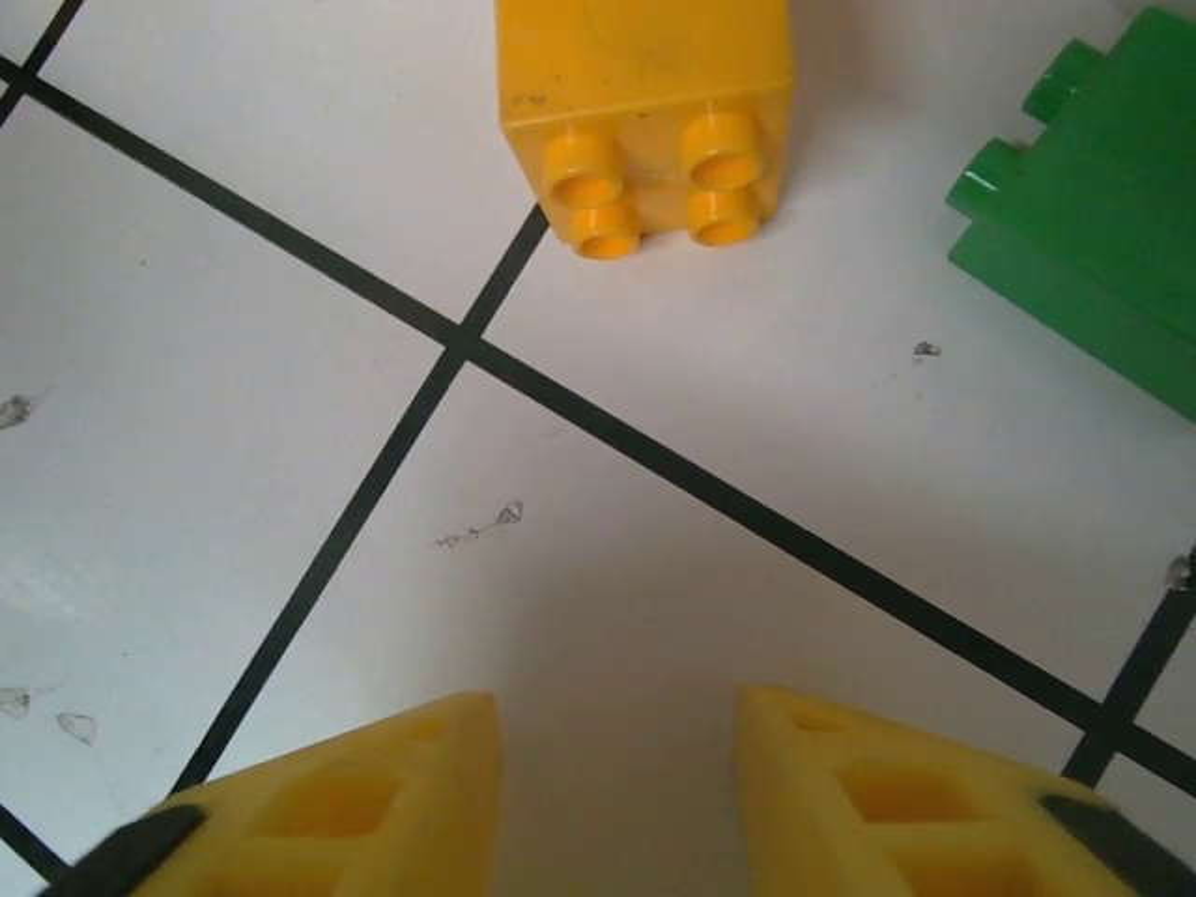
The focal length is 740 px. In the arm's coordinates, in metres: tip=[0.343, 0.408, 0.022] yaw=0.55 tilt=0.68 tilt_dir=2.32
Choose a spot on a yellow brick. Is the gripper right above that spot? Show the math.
Yellow brick: at (643, 113)
Going straight down, the gripper lands at: (621, 720)
Offset right in the picture ≈ 0.009 m
Offset up in the picture ≈ 0.067 m
Picture right, in the arm's axes = (cos(yaw), sin(yaw)) = (cos(0.55), sin(0.55)) = (0.853, 0.523)
Picture up, in the arm's axes = (-sin(yaw), cos(yaw)) = (-0.523, 0.853)
Move = offset right * picture right + offset up * picture up = 0.009 * (0.853, 0.523) + 0.067 * (-0.523, 0.853) = (-0.027, 0.062) m
Target = tip + move = (0.343, 0.408) + (-0.027, 0.062) = (0.316, 0.470) m
Distance to move = sqrt((-0.027)^2 + 0.062^2) = 0.068 m
Lined up (within 0.02 m)? 0.068 >= 0.02, so no
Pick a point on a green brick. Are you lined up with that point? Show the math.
Green brick: at (1105, 225)
Going straight down, the gripper lands at: (621, 720)
Offset right in the picture ≈ 0.060 m
Offset up in the picture ≈ 0.057 m
Picture right, in the arm's axes = (cos(yaw), sin(yaw)) = (cos(0.55), sin(0.55)) = (0.853, 0.523)
Picture up, in the arm's axes = (-sin(yaw), cos(yaw)) = (-0.523, 0.853)
Move = offset right * picture right + offset up * picture up = 0.060 * (0.853, 0.523) + 0.057 * (-0.523, 0.853) = (0.021, 0.080) m
Target = tip + move = (0.343, 0.408) + (0.021, 0.080) = (0.364, 0.488) m
Distance to move = sqrt(0.021^2 + 0.080^2) = 0.083 m
Lined up (within 0.02 m)? 0.083 >= 0.02, so no
